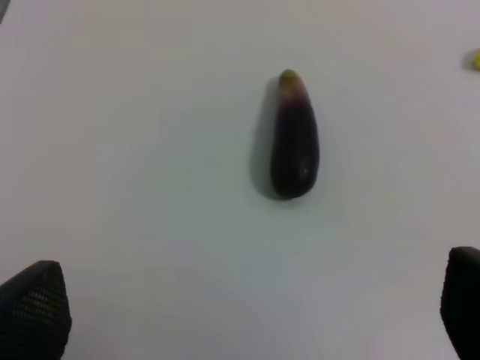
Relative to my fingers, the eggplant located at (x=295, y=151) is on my right.
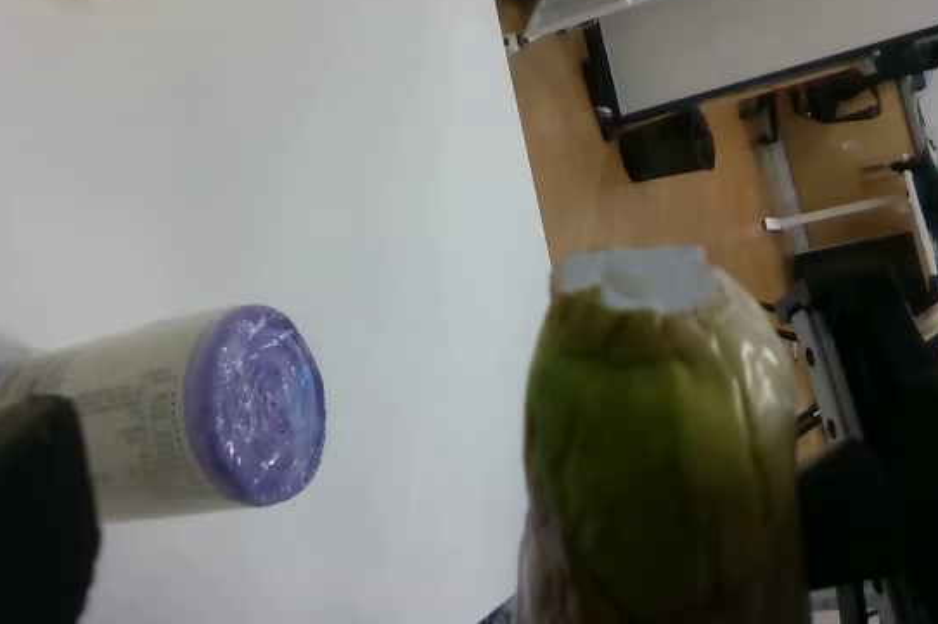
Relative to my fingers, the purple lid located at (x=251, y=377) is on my left.
